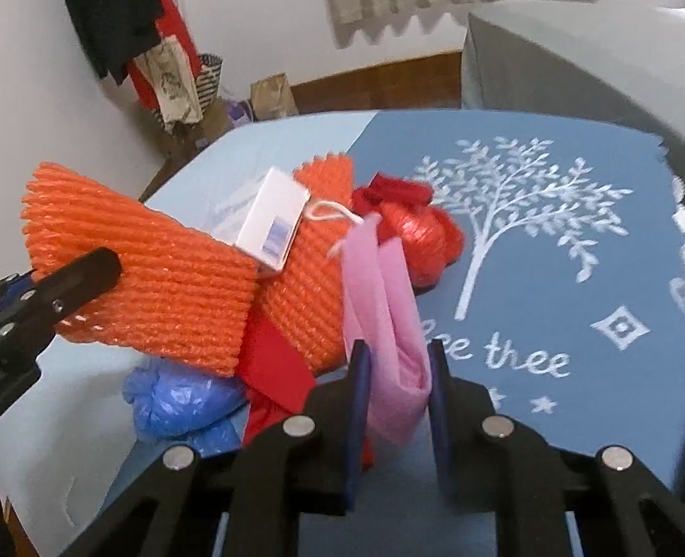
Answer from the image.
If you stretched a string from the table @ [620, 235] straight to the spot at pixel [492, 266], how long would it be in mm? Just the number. 98
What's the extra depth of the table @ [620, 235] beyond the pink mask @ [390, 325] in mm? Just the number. 106
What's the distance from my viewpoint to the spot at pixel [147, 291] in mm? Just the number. 165
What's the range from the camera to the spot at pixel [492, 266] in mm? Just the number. 238
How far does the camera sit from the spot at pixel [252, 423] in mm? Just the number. 200
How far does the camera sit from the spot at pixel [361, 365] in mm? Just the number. 104
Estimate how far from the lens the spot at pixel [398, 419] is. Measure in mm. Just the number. 106
